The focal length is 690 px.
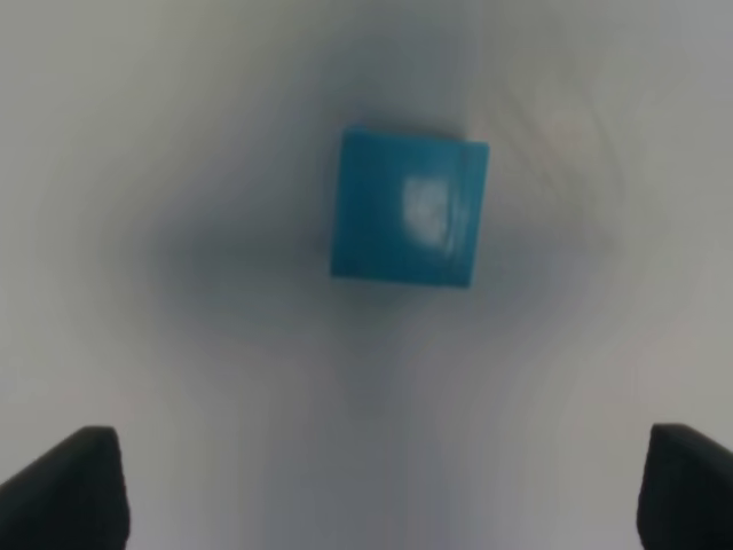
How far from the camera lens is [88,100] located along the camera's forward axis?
221 mm

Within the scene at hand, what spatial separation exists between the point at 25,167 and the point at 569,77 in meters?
0.18

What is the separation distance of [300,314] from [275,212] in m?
0.04

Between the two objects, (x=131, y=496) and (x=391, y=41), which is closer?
(x=391, y=41)

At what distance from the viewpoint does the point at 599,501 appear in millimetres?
253

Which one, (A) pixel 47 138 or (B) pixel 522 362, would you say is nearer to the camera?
(A) pixel 47 138

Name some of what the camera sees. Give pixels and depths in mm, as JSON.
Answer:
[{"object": "cube", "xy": [409, 207], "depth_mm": 193}]

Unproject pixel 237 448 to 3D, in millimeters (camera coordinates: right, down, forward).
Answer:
(-47, 59, 243)

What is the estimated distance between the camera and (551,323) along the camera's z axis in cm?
24.2

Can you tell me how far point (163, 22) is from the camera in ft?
0.72

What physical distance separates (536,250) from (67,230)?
0.16 metres

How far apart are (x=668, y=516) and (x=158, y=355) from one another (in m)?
0.17

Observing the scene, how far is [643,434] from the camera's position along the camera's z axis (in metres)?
0.25

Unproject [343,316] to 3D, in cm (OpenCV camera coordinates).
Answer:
(-1.0, 1.3, 23.7)

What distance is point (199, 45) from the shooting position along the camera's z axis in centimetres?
22.0

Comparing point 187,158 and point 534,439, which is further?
point 534,439

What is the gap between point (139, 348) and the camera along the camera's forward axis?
23.6 cm

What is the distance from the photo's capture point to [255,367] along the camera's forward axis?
0.24 m
